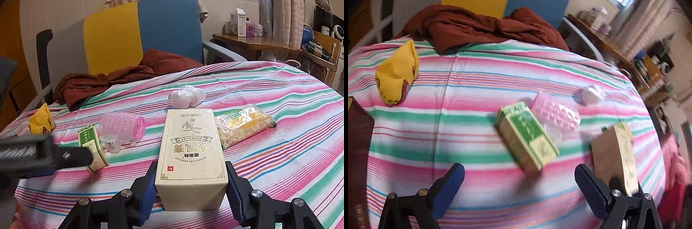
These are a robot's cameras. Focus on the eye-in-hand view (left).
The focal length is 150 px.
Input: hey which is further back, the cream box at 192,159 or the woven striped cloth at 304,130
Use a full sentence.
Output: Looking at the cream box at 192,159 and the woven striped cloth at 304,130, the one further back is the woven striped cloth.
Input: Set the gripper width for the cream box at 192,159: how wide is it in cm? Use a full sentence.
Output: To fit around the cream box at 192,159, the fingers should spread 5.1 cm.
Input: Guess how far the noodle packet at 245,125 is from the lens. I need it in cm. Use a full sentence.
Output: Measured from the camera, the noodle packet at 245,125 is 18.8 cm away.
